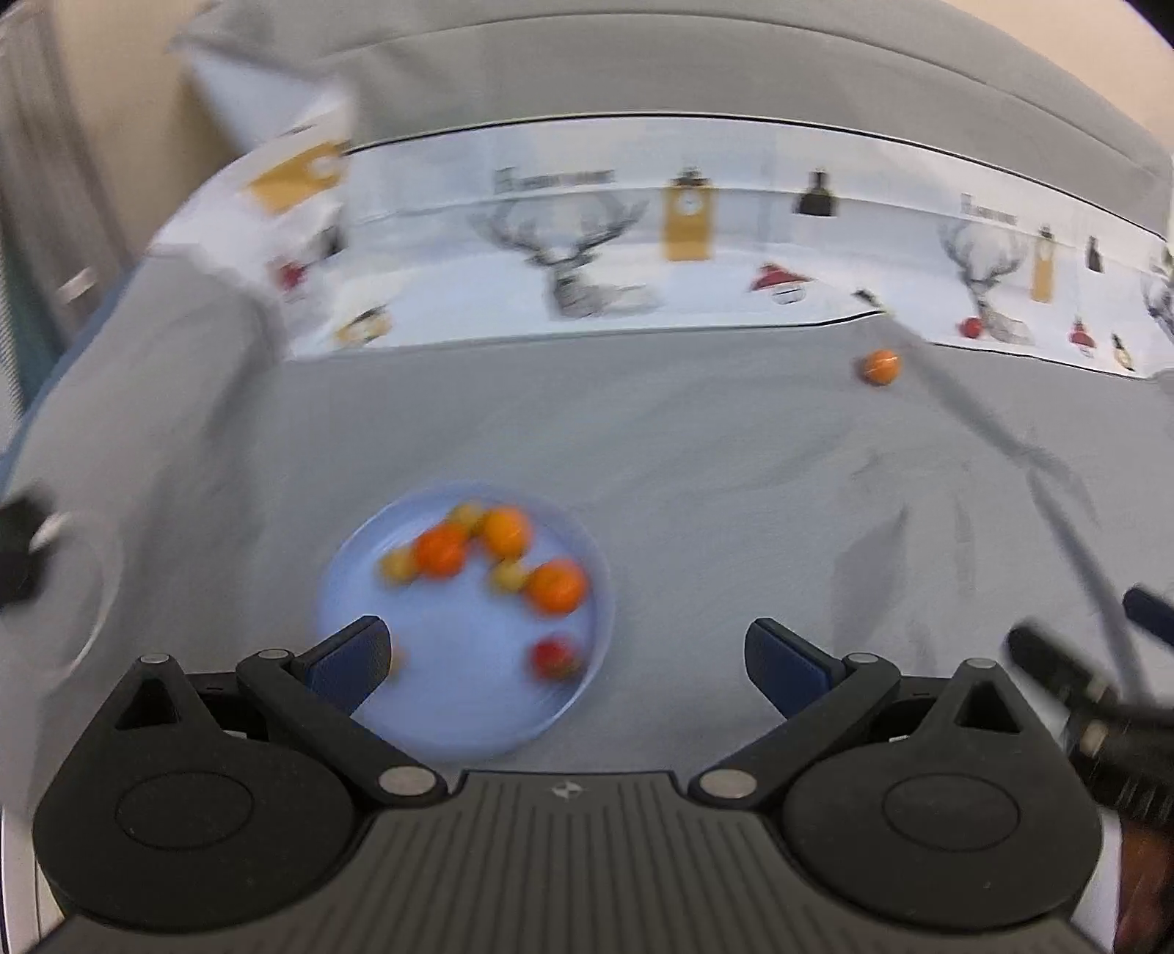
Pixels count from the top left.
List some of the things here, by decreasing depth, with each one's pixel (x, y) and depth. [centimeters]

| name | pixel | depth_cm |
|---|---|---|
| small yellow fruit | [469, 516] | 38.2 |
| small yellow fruit | [399, 566] | 36.4 |
| small yellow fruit | [511, 576] | 36.2 |
| light blue plate | [464, 689] | 33.0 |
| red apple | [555, 656] | 32.3 |

